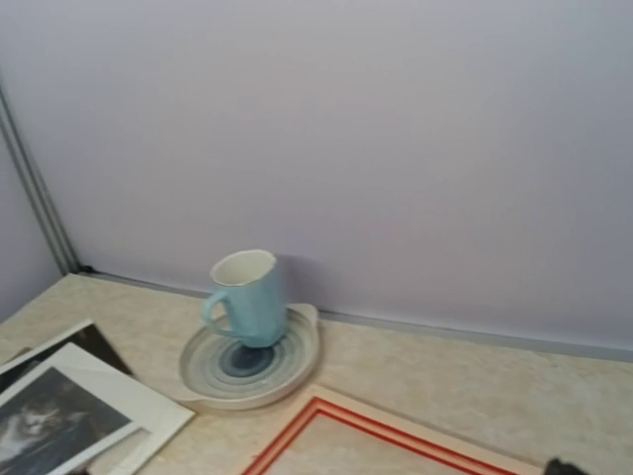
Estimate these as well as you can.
Q1. How far is the point at (111, 73) from me, looking through this camera, in inches? Just the number.
A1. 27.4

Q2. If you stretched a string from the point at (367, 257) straight to the point at (533, 380), how long would it be, in inches? Just the number.
A2. 10.0

Q3. If you stretched a string from the point at (389, 424) straight to the point at (410, 248), how long would it be, in inches? Just the number.
A3. 8.6

Q4. Please give distance of the point at (322, 140) from the point at (183, 194). (Unit: inches) Just the number.
A4. 10.4

Q5. Checking: how far is the point at (533, 380) from my camera right now, in inches? Just the number.
A5. 20.7

Q6. Find the distance between the point at (183, 194) and the camera. (Unit: inches) Just the number.
A6. 29.6

Q7. Which would the camera see as farther away: the point at (389, 424) or the point at (367, 257)?
A7. point at (367, 257)

